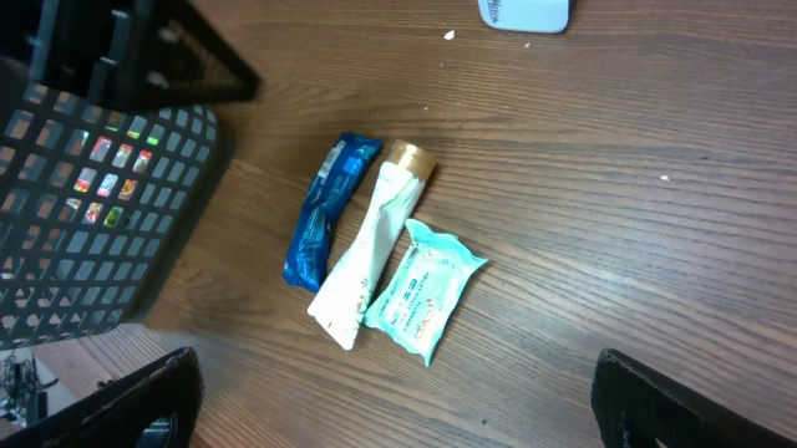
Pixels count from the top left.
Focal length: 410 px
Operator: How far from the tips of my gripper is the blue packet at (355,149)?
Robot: 37.7 cm in a straight line.
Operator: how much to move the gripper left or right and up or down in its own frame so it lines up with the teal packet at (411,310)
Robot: The gripper should go 1.4 cm right and 16.2 cm down.
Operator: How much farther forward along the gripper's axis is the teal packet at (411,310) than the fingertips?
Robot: About 24.0 cm.
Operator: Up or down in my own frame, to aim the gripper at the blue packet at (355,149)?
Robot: To aim directly at the blue packet at (355,149), the end effector must shift, in its own frame, down.
